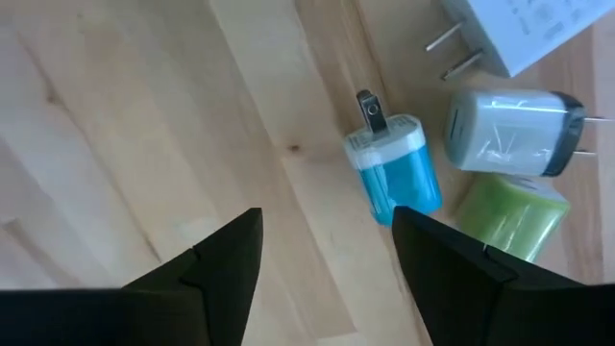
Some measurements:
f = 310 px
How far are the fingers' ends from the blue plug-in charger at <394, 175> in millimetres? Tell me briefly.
Around 28 mm, I'd say.
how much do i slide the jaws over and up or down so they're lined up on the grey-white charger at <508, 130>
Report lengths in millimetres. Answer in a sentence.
I'd say 58 mm to the right and 32 mm up.
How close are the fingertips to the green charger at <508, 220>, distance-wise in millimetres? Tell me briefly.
About 70 mm straight-line.
